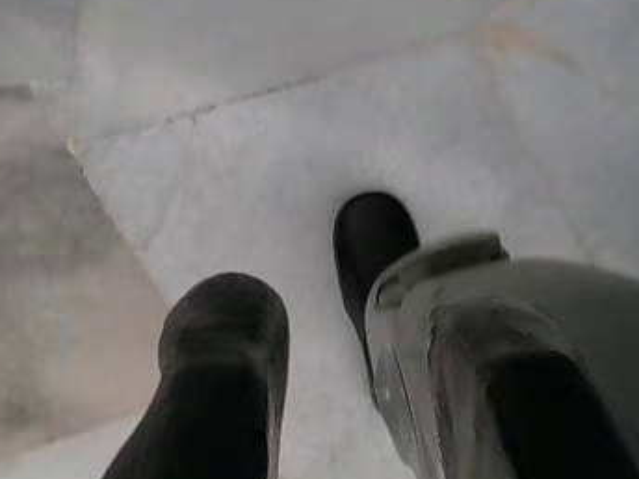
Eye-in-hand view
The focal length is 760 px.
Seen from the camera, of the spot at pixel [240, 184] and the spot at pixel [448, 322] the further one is the spot at pixel [240, 184].
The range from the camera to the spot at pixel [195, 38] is 60.0 centimetres.
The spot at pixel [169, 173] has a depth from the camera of 61.2 centimetres.
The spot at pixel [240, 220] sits 61.6 centimetres from the camera.
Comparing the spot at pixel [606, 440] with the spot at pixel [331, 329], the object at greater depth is the spot at pixel [331, 329].
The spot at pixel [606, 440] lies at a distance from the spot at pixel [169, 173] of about 57.0 centimetres.
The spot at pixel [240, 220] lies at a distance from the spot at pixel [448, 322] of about 52.9 centimetres.
